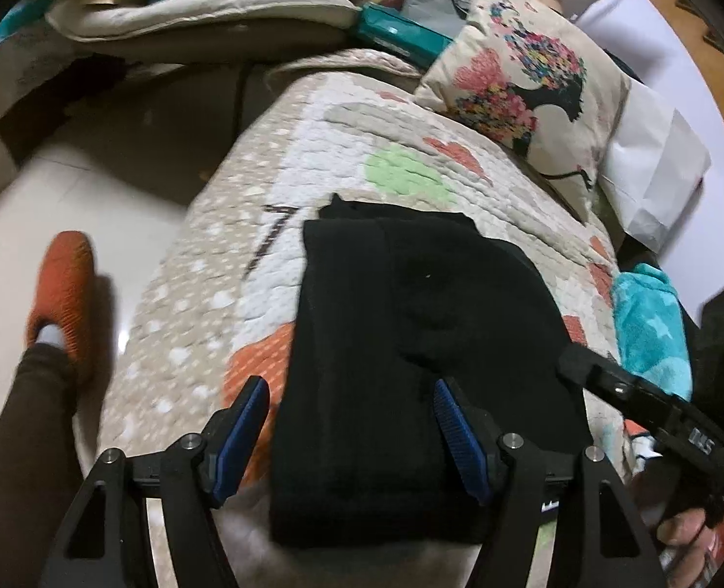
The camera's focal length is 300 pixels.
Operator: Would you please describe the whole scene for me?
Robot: A piece of dark folded fabric lies on a patterned quilt, with black and blue gripper jaws in front of it. A cushion with a colourful tree print and a turquoise cloth with stars are further back. On the left, a person's leg and an orange slipper can be seen on a pale, shiny floor.
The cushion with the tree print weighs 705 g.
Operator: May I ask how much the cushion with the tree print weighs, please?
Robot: It weighs 705 g.
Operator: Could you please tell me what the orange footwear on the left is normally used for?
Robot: Keeping feet warm and comfortable indoors.
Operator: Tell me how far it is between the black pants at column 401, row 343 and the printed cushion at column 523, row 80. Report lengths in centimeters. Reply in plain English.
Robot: Looks like 45.0 cm.
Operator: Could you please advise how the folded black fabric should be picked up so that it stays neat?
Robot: Grip several layers together and lift gently.
